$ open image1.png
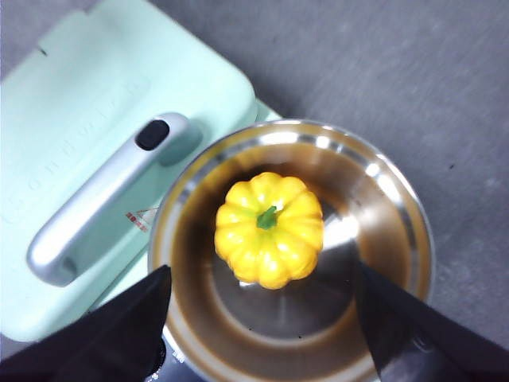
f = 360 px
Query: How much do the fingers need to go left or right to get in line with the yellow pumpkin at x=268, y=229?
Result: right: 0.4 cm
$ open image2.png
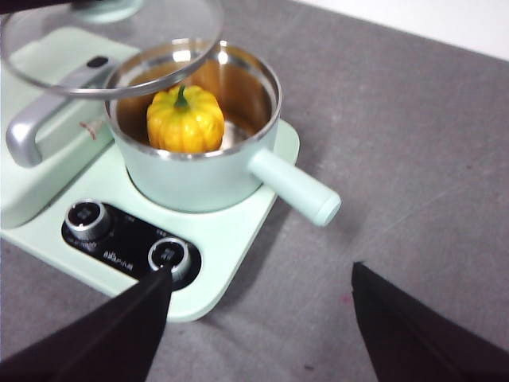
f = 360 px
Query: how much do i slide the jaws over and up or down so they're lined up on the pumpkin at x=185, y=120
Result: left: 7.3 cm; up: 0.9 cm
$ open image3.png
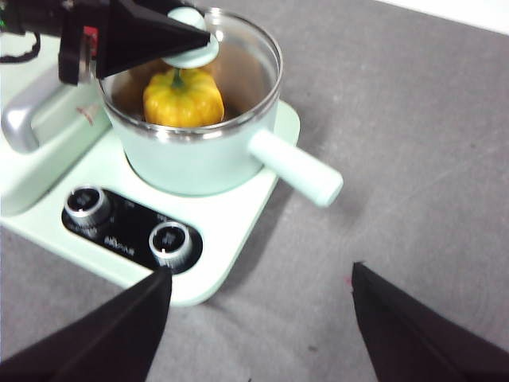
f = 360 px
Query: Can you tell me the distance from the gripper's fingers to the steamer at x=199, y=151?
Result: 17.9 cm
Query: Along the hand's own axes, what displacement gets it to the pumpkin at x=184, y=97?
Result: left: 7.4 cm; up: 3.0 cm; forward: 24.9 cm
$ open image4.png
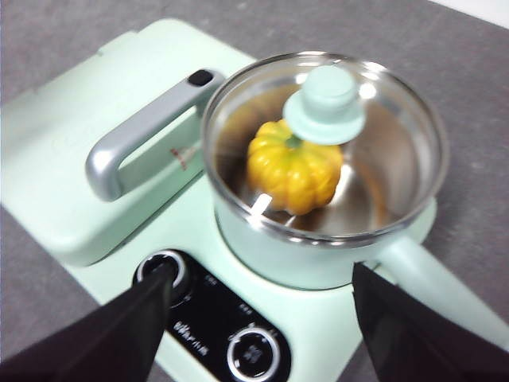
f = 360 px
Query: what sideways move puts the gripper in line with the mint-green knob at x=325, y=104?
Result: right: 3.5 cm
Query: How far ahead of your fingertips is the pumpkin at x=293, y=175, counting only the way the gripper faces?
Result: 14.9 cm
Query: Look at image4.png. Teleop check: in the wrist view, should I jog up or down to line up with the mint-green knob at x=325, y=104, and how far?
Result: up: 4.4 cm
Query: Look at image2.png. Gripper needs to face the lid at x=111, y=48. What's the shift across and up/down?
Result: left: 18.1 cm; up: 7.4 cm
